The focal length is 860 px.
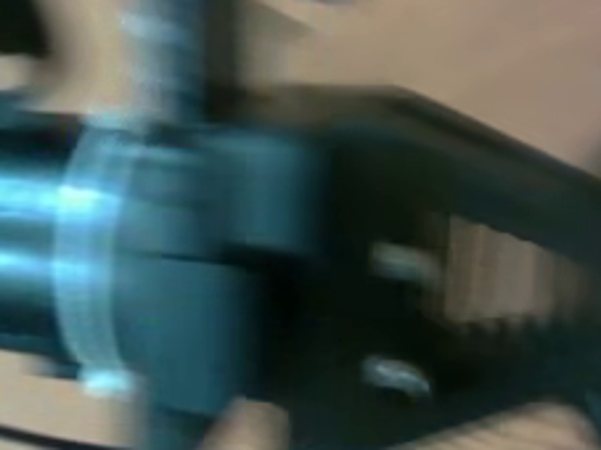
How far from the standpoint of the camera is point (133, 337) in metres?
0.157

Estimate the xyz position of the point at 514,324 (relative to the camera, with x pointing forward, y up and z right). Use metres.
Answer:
(0.163, -0.018, 0.038)

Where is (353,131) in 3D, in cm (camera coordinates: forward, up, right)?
(14.9, 1.6, 0.8)

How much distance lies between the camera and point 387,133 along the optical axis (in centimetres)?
14.9

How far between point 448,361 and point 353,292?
0.075 ft

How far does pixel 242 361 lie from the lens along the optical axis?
0.145m

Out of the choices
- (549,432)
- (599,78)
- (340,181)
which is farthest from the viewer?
(599,78)

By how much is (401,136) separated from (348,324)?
34 millimetres

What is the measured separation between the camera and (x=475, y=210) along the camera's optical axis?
15.3 cm

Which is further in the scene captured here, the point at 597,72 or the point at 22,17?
the point at 597,72

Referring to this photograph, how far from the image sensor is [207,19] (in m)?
0.154

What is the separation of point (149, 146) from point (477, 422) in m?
0.079

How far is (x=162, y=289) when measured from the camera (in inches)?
5.47

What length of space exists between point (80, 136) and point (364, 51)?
0.675 metres

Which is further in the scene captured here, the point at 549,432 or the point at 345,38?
the point at 345,38

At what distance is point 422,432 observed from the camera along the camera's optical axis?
0.164 meters

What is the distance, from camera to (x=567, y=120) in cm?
49.3

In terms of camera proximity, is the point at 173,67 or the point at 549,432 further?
the point at 549,432

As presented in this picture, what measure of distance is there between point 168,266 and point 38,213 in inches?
1.57

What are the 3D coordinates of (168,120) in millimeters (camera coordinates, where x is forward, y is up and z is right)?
(155, 19, -24)

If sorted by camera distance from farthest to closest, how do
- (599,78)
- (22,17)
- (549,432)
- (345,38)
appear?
(345,38), (599,78), (549,432), (22,17)

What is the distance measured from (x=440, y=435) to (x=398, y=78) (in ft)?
1.920

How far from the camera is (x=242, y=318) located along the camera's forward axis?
0.464 feet
